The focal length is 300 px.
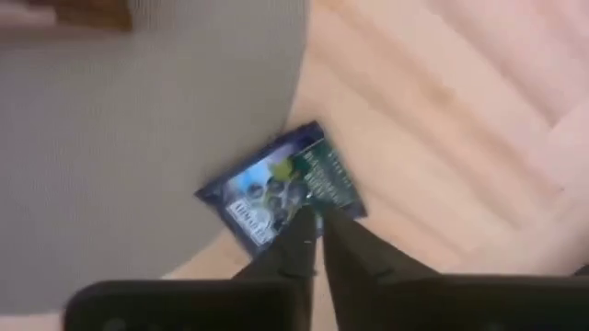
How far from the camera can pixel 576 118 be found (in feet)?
0.50

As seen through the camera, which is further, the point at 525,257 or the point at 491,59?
the point at 525,257

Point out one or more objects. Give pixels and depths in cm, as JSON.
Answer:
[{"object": "dark navy packet", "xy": [281, 185], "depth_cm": 15.8}]

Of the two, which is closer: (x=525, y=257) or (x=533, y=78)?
(x=533, y=78)

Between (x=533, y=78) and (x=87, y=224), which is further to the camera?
(x=87, y=224)

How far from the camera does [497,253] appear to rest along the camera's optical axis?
182mm

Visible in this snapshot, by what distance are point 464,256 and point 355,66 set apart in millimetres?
134

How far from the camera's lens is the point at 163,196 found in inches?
6.41

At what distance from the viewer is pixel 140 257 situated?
177 mm

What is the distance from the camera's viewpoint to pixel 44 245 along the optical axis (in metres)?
0.17

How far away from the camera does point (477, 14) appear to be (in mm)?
134

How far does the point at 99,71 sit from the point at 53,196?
7.7cm

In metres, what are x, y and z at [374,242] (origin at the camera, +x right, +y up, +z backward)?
(0.021, -0.019, -0.075)

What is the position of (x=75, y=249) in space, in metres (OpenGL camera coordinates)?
(-0.129, -0.049, -0.175)

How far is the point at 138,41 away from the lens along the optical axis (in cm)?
13.5

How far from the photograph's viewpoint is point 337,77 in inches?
5.64

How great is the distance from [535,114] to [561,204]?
0.06 m

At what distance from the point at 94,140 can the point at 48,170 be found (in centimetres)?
3.3
